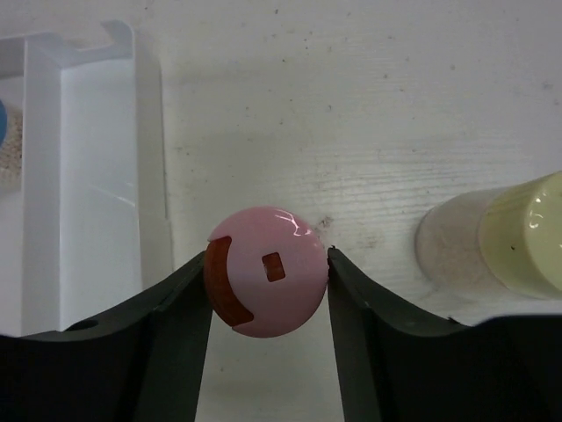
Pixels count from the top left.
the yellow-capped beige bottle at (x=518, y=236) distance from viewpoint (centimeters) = 12
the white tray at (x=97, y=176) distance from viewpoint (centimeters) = 25
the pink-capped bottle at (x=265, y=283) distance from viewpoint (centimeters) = 12
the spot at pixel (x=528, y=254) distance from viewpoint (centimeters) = 12
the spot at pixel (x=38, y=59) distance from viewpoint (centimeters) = 24
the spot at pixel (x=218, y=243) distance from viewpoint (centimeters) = 12
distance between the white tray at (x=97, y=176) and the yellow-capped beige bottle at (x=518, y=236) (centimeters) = 25
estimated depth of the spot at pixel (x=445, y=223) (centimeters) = 18
